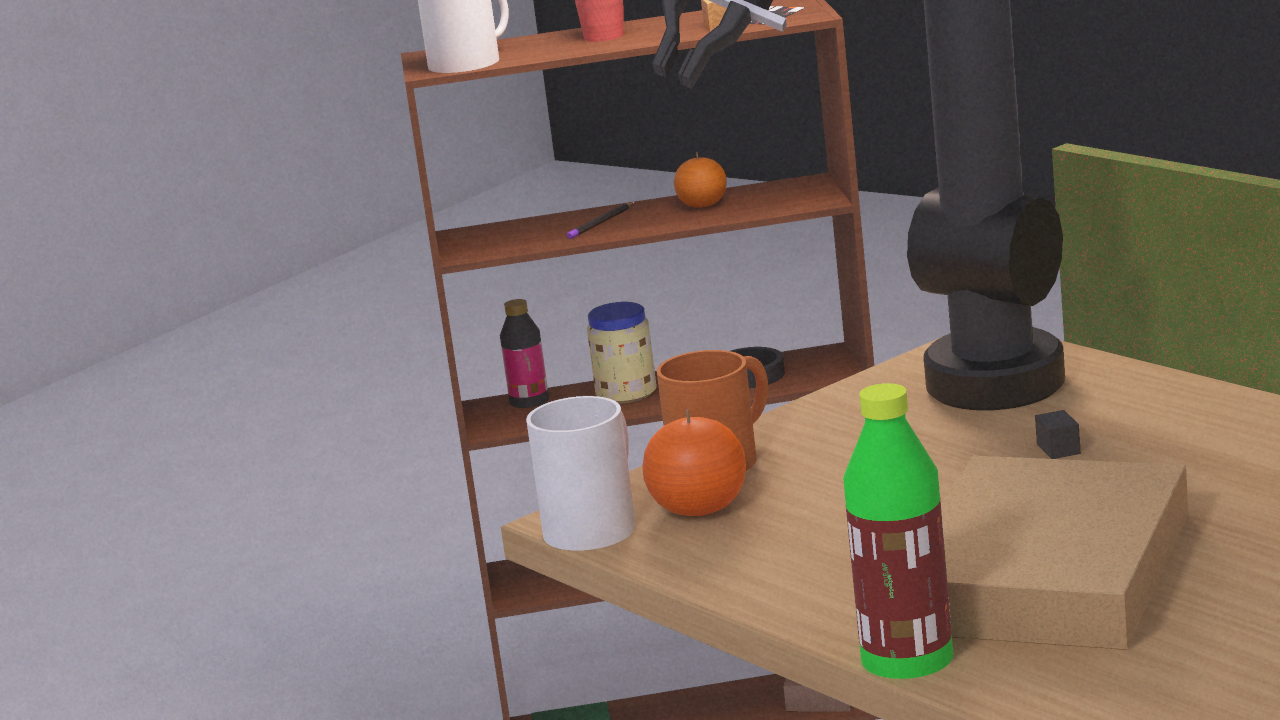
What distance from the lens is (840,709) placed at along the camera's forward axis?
3.47 metres

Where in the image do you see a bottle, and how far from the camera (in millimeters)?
(896, 543), 1615 millimeters

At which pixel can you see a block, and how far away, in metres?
[1057, 434], 1.950 metres

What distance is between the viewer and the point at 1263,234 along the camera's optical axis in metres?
2.14

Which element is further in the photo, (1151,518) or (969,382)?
(969,382)

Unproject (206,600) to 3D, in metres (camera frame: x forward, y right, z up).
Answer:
(4.092, -0.703, -0.390)

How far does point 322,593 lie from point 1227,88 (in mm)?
2217

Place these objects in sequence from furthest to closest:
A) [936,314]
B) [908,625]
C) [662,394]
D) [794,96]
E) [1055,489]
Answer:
[794,96]
[936,314]
[662,394]
[1055,489]
[908,625]

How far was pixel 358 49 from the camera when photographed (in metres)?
5.77

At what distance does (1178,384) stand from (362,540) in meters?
2.38

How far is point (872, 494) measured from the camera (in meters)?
1.61

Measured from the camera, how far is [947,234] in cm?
204.4

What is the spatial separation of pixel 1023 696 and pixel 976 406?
1.607ft

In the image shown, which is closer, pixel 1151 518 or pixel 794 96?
pixel 1151 518

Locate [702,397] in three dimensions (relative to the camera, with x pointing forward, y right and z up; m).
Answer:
(1.973, 0.049, -0.029)

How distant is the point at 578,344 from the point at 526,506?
79.6 centimetres

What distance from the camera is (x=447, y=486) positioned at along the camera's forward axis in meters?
4.42

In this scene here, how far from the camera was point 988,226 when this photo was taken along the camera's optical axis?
2.02 m

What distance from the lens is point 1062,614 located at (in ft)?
5.44
